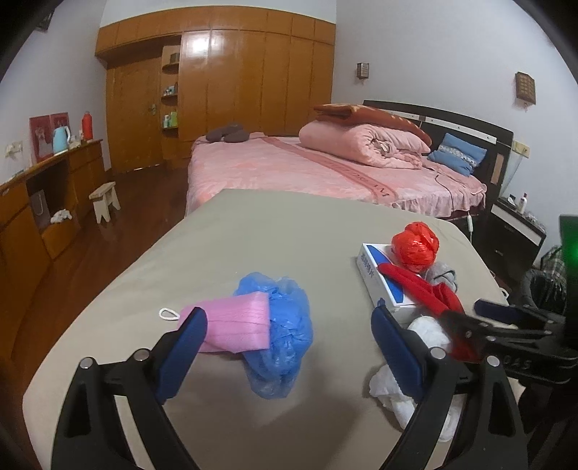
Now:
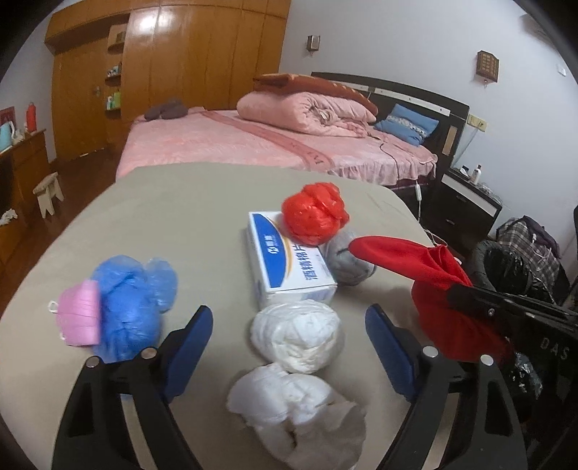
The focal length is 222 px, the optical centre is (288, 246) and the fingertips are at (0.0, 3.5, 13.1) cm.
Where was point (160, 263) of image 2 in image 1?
[289, 281]
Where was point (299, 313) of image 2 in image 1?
[424, 323]
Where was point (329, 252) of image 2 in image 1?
[428, 278]
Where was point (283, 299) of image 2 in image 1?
[406, 311]
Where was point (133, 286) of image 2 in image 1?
[285, 300]
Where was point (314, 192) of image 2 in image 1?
[419, 231]
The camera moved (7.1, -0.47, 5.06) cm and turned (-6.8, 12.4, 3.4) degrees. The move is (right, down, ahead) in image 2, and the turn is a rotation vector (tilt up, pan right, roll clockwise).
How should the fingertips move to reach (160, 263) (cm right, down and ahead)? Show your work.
Same point in image 1: (289, 281)
Lens distortion: too large to triangulate
Estimated depth ≈ 17.9 cm
Right of the camera ≈ -11.8 cm
Down from the camera ≈ 1.5 cm
From the fingertips = (right, down, depth) − fingertips = (-11.8, 1.5, 17.9) − (0.0, 3.5, 13.1) = (-11.8, -2.0, 4.8) cm
Between the fingers? no
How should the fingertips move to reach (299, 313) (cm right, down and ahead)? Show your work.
Same point in image 1: (424, 323)
Lens distortion: too large to triangulate
Estimated depth ≈ 12.4 cm
Right of the camera ≈ 0.6 cm
Down from the camera ≈ 3.9 cm
From the fingertips = (right, down, depth) − fingertips = (0.6, 3.9, 12.4) − (0.0, 3.5, 13.1) = (0.6, 0.4, -0.7) cm
Between the fingers? yes
